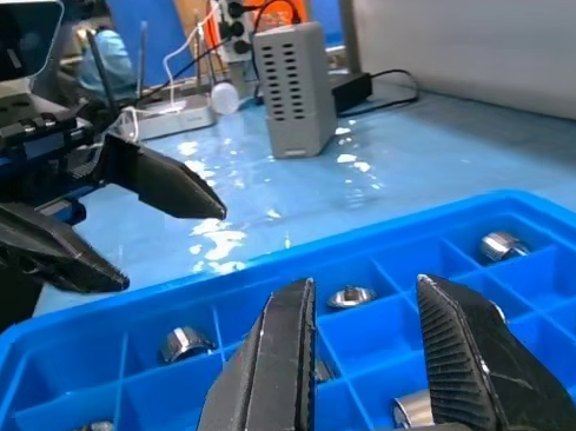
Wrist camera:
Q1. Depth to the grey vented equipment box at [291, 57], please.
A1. 61.4 cm

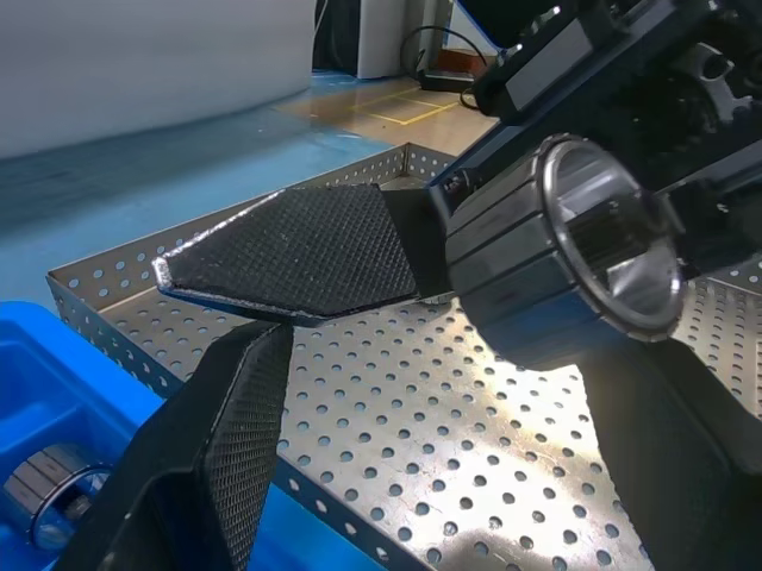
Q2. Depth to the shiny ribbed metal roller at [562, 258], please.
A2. 6.4 cm

